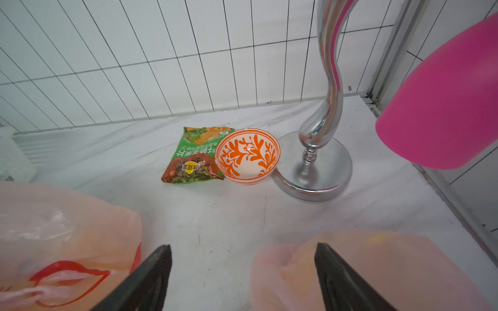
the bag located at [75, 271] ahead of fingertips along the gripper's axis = 4.9 cm
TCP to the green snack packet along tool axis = 23.3 cm
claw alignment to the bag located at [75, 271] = left 17.6 cm / down 9.6 cm
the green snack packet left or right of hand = left
